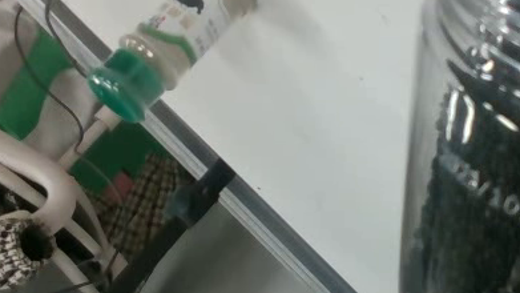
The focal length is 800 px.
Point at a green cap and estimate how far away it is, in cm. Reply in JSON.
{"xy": [127, 84], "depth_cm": 42.9}
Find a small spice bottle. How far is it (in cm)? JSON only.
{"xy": [153, 57], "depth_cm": 43.8}
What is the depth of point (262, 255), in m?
1.916
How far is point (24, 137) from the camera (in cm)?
193.7
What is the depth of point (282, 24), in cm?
48.4
